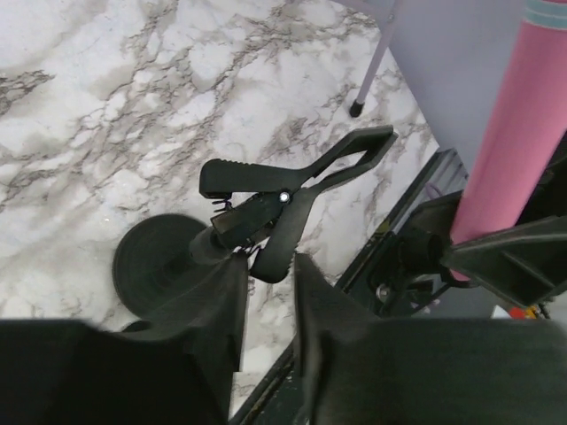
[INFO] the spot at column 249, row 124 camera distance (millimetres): 442
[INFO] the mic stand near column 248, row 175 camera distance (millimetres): 168
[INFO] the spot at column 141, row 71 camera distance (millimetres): 367
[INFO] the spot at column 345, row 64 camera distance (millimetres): 576
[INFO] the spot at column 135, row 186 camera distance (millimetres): 346
